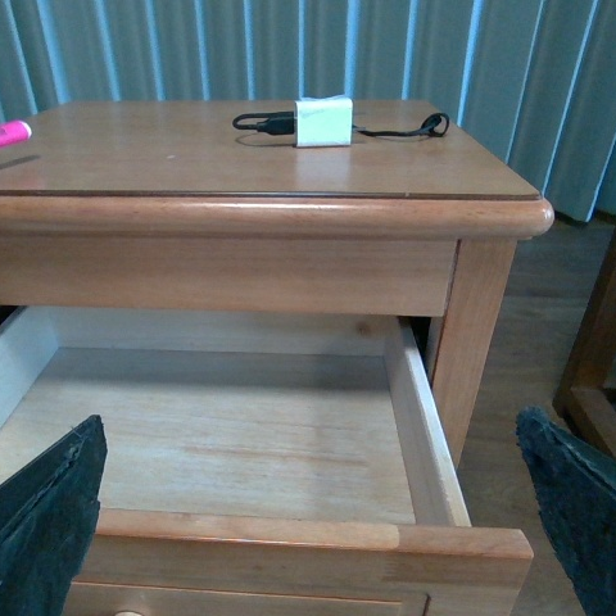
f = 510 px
Can you confirm the jaws are lined up with the white charger at (324, 121) to within 1 inch? Return a boolean.
Answer:
false
In this wrist-cam shot, is the drawer at (238, 533) on the left or the right side of the fingers?
Answer:
left
In gripper-forward terms, how far away is the white charger at (324, 121) from the tips, in inches? No need to be exact. Digits only.
Answer:
15
Looking through the wrist camera, do I go up or down to face the drawer at (238, 533) head-on?
Answer:
down
Along the approach direction, how far must the gripper still advance to reach the drawer at (238, 533), in inches? No need to be exact. Digits only.
Answer:
3
